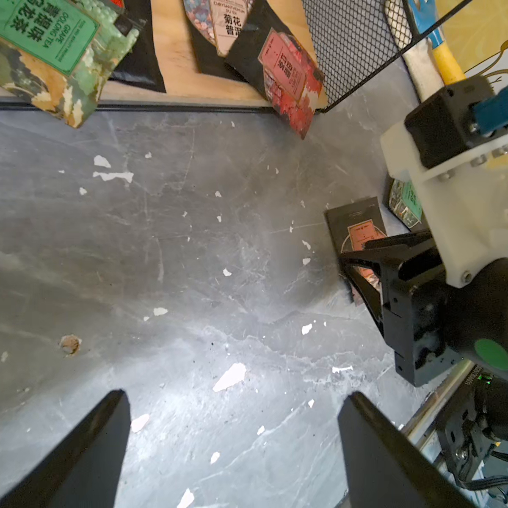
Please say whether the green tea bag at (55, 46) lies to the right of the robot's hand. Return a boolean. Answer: False
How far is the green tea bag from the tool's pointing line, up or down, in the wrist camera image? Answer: About 10.9 centimeters up.
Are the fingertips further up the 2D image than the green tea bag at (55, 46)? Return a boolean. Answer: False.
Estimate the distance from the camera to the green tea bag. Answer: 14.7 centimeters or so.
